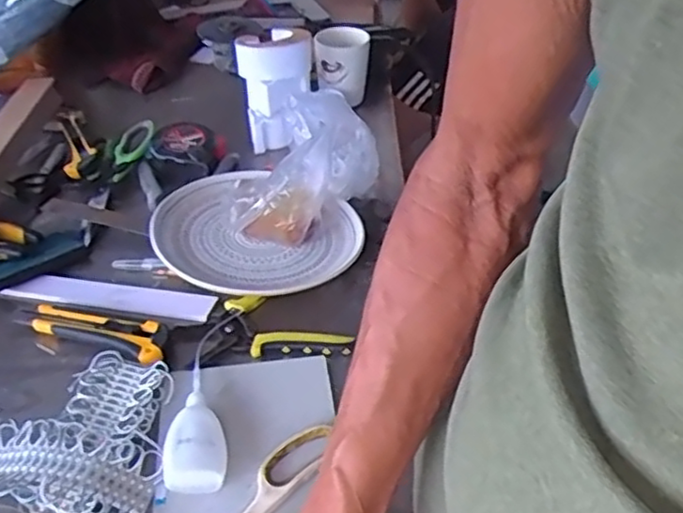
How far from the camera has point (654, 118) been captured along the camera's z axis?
0.708ft

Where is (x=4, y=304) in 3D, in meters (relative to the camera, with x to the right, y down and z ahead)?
(-0.322, 0.046, 0.640)

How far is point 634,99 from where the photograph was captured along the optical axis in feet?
0.737

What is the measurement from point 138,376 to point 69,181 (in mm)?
335

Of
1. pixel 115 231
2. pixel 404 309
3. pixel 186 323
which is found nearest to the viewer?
pixel 404 309

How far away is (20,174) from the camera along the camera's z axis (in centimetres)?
78.7

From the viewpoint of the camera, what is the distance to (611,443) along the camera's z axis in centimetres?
23.0

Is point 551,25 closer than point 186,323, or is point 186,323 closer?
point 551,25

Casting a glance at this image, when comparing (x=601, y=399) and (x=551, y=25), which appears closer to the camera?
(x=601, y=399)

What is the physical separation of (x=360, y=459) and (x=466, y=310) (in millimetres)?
105

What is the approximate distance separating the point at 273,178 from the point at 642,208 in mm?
453

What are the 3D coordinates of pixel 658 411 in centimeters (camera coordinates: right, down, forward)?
(10.3, 5.1, 22.4)

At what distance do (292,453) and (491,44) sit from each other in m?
0.324

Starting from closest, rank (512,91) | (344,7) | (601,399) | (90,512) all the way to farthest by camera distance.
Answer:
(601,399), (512,91), (90,512), (344,7)

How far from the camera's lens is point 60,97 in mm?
924

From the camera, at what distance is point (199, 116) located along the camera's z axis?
1014 mm

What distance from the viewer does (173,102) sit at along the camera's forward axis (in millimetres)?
1008

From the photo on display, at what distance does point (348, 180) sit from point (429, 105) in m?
0.679

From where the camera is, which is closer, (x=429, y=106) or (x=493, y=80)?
(x=493, y=80)

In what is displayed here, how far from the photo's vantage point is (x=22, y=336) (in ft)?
2.004

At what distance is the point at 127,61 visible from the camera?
3.632 ft

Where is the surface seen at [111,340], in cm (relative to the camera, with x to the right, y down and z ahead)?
(-20.2, 7.4, 59.0)

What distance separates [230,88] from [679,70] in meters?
0.902
